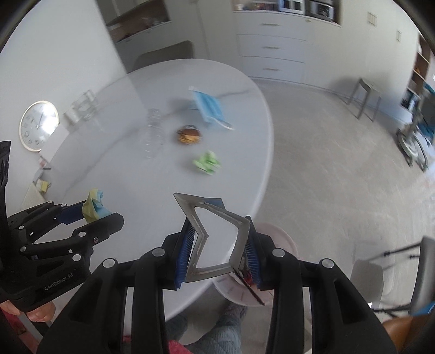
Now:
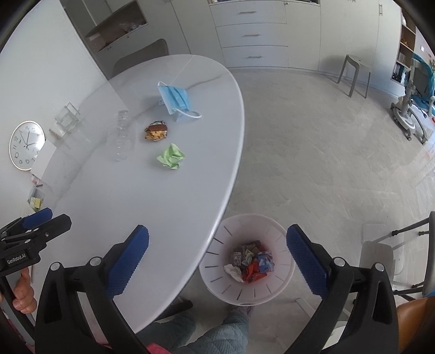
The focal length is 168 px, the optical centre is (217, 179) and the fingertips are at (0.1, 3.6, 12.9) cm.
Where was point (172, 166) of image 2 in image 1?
[208, 172]
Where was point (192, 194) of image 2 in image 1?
[226, 200]
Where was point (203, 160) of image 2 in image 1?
[236, 170]
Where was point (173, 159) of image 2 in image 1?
[209, 166]
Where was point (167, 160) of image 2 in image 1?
[203, 165]
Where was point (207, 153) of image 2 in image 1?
[240, 164]
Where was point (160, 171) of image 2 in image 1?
[194, 175]
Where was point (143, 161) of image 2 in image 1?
[174, 162]
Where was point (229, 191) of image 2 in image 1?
[258, 202]
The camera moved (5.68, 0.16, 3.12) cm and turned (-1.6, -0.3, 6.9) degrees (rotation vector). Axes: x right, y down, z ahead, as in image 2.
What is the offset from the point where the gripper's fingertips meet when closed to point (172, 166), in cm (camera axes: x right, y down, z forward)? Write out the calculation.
In image 1: (208, 172)
Lens distortion: small
Without the rotation = (208, 172) rotated by (1.6, 0.3, -6.9) degrees = (208, 168)
Disparity in x = 208 - 172 = 36 px
Pixels from centre = 208 - 217 = -9 px
Depth = (focal length * move right - pixels from centre * move ahead) / disparity = (168 * 5.68 - (-9) * 3.12) / 36 = (954.24 - (-28.08)) / 36 = 982.32 / 36 = 27.3 cm
Right of the camera = (x - centre x) * depth / focal length = (172 - 217) * 27.3 / 168 = -7.3 cm
Down from the camera = (y - centre y) * depth / focal length = (166 - 179) * 27.3 / 168 = -2.1 cm
Offset = (right, down, depth) - fingertips = (-7.3, -2.1, 27.3) - (0.1, 3.6, 12.9) = (-7.4, -5.7, 14.4) cm
Is that point where the fingertips would close? no
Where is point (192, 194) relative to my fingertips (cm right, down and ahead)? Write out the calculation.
In image 1: (226, 200)
Lens distortion: small
Without the rotation = (226, 200) rotated by (1.6, 0.3, -6.9) degrees = (229, 194)
Disparity in x = 229 - 192 = 37 px
Pixels from centre = 229 - 217 = 12 px
Depth = (focal length * move right - pixels from centre * move ahead) / disparity = (168 * 5.68 - 12 * 3.12) / 37 = (954.24 - 37.44) / 37 = 916.8 / 37 = 24.8 cm
Right of the camera = (x - centre x) * depth / focal length = (192 - 217) * 24.8 / 168 = -3.7 cm
Down from the camera = (y - centre y) * depth / focal length = (194 - 179) * 24.8 / 168 = 2.2 cm
Offset = (right, down, depth) - fingertips = (-3.7, 2.2, 24.8) - (0.1, 3.6, 12.9) = (-3.8, -1.4, 11.9) cm
Is that point where the fingertips would close? no
